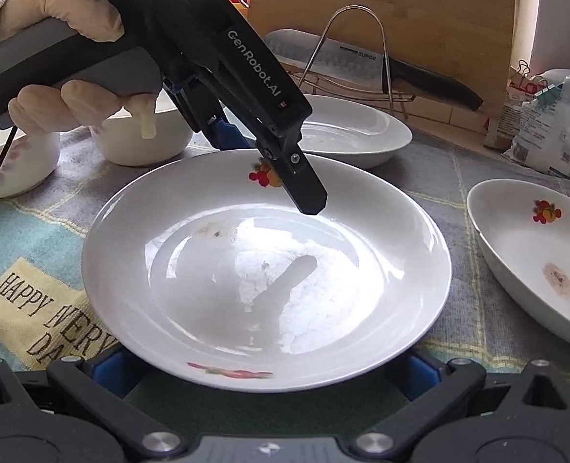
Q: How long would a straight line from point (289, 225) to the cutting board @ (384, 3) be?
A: Approx. 37.6 centimeters
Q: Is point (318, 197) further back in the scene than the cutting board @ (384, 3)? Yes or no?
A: No
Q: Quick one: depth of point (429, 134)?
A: Approx. 40.8 centimeters
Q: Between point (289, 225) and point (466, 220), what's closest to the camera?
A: Point (289, 225)
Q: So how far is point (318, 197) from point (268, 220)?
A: Approx. 3.2 centimeters
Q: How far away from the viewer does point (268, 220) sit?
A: Approx. 20.2 centimeters
